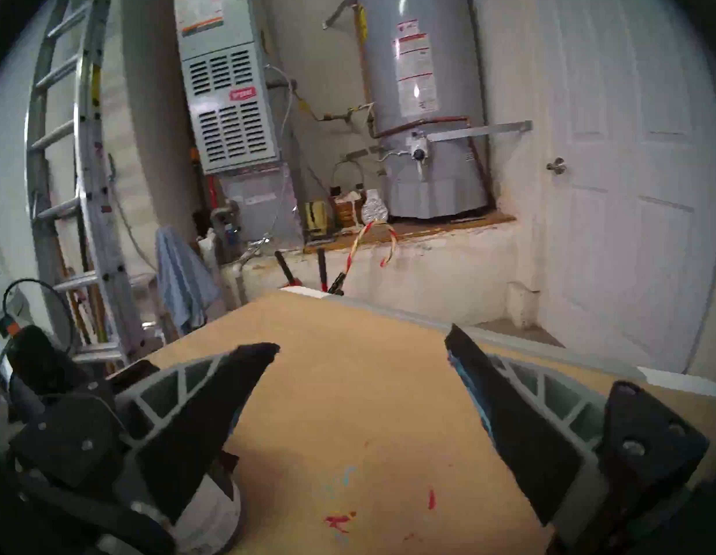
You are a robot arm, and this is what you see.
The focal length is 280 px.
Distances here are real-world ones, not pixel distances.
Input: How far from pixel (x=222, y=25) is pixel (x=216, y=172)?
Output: 64.2 centimetres
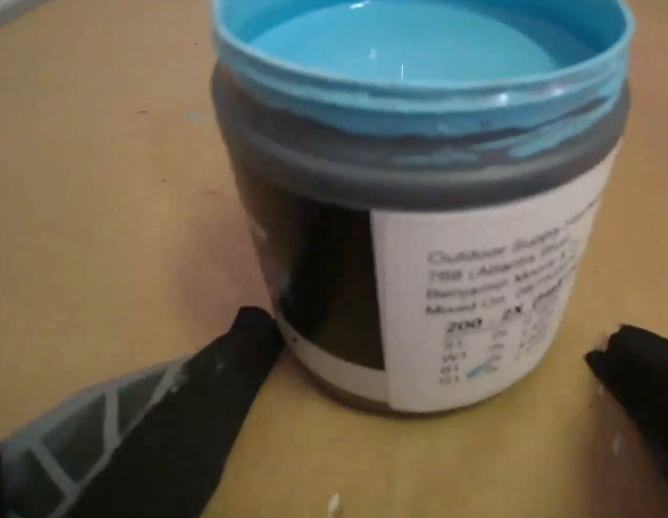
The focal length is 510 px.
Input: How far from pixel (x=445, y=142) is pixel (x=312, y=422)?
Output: 7.4 centimetres
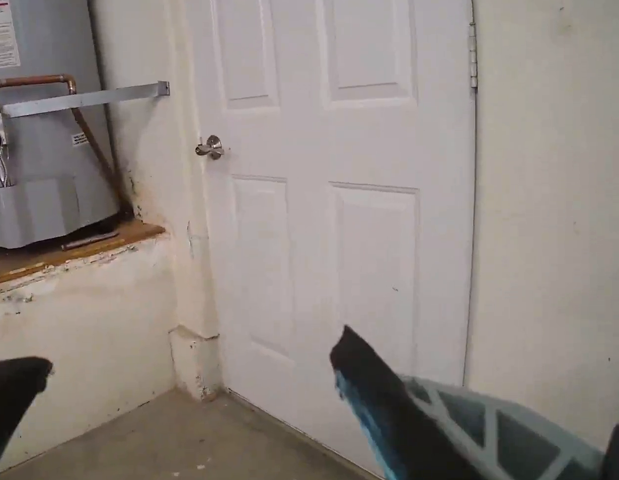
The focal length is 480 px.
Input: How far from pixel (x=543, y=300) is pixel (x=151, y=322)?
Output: 117.2 centimetres
